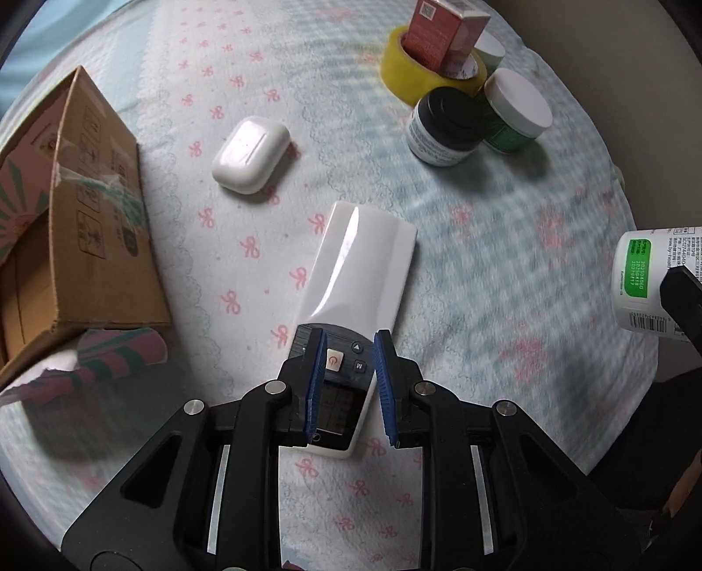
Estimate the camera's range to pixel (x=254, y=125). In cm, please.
The distance between the lens and pixel (x=254, y=125) is 16.7 cm.
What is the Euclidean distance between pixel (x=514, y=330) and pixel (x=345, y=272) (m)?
Between pixel (x=514, y=330) and pixel (x=345, y=272), the distance is 0.138 m.
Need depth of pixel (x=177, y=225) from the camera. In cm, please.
The depth of pixel (x=177, y=225) is 16.3 cm.
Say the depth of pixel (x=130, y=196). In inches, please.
The distance between the lens and pixel (x=130, y=196) is 5.5 in.
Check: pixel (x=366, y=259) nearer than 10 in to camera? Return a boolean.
True
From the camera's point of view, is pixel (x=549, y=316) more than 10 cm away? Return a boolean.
True
